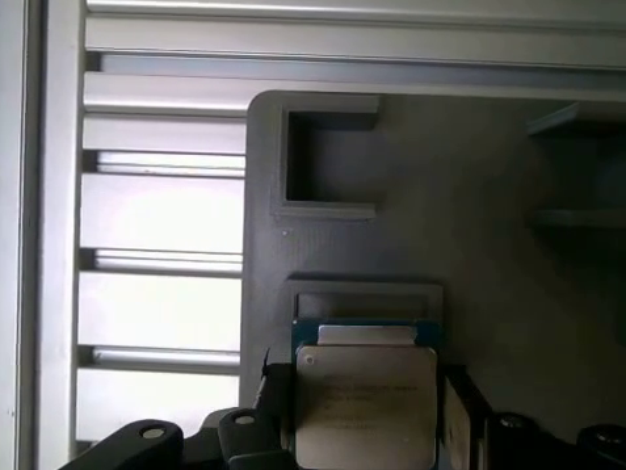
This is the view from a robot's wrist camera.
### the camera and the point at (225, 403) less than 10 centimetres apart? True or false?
false

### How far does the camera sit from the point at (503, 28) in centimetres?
19.9

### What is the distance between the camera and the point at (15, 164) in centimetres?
20.8

